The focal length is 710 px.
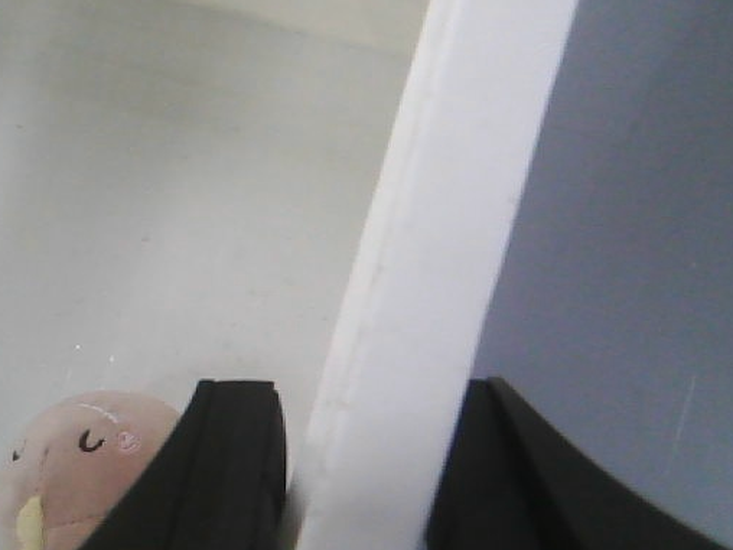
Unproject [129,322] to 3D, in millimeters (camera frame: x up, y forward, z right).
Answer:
(-22, 323, -108)

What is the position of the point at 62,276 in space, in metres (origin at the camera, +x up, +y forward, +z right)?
(-0.001, 0.329, -0.140)

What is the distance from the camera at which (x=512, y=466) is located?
0.093 meters

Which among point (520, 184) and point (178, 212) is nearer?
point (520, 184)

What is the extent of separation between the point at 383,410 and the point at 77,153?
0.947 ft

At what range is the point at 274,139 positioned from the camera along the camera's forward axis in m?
0.321

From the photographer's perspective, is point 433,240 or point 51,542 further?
point 51,542

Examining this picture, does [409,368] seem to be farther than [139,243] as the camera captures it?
No

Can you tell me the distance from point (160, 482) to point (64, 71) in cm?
30.2

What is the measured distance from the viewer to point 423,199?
0.091 m

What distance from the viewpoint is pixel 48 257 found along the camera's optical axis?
0.330 metres

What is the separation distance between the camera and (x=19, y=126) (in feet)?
1.100

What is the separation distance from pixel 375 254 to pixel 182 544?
40mm

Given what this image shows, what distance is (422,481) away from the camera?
0.090 m

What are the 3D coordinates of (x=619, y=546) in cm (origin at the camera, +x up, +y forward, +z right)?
(-2.6, 7.2, 2.5)

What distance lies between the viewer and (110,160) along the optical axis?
32.9 centimetres

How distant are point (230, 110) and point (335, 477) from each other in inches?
10.33

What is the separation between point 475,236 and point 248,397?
4.0 centimetres

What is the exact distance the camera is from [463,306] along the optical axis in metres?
0.091

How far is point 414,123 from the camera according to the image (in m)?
0.092

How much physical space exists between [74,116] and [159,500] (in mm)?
293
